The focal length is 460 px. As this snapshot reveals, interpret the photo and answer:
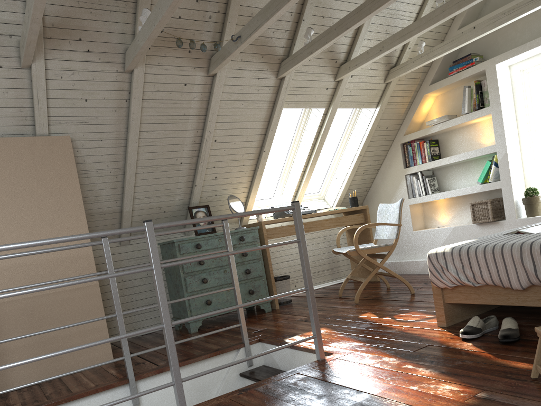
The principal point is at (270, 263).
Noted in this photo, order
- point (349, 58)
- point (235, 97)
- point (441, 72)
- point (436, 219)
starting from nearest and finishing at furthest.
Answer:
point (235, 97), point (349, 58), point (441, 72), point (436, 219)

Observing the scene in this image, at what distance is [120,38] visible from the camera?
2.86 m

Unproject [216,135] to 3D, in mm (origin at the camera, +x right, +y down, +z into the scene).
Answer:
(-437, -1035, 3747)

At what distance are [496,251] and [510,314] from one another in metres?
0.61

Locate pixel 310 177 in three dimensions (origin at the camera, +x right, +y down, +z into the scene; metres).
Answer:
(0.40, -0.86, 4.65)

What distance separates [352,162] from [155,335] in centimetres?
266

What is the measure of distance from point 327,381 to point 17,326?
1998 millimetres

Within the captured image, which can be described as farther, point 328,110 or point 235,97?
point 328,110

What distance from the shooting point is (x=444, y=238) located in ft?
15.3

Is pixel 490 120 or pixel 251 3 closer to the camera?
pixel 251 3

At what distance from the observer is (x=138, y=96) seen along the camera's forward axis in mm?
3145

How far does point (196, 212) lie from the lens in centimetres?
399

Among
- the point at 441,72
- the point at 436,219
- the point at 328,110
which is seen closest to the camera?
the point at 328,110

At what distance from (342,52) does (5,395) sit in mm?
3474

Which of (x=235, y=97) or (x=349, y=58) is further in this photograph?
(x=349, y=58)

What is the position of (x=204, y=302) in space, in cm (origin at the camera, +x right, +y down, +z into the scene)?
(-54, 32, 379)

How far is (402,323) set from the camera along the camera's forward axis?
2.88 m

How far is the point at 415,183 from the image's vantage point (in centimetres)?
486

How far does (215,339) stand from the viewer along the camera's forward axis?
11.0 feet

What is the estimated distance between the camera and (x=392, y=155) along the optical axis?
5.03 metres

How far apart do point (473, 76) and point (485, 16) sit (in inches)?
18.7

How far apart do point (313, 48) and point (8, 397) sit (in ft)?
9.74

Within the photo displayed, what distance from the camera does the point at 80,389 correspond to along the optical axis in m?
2.61
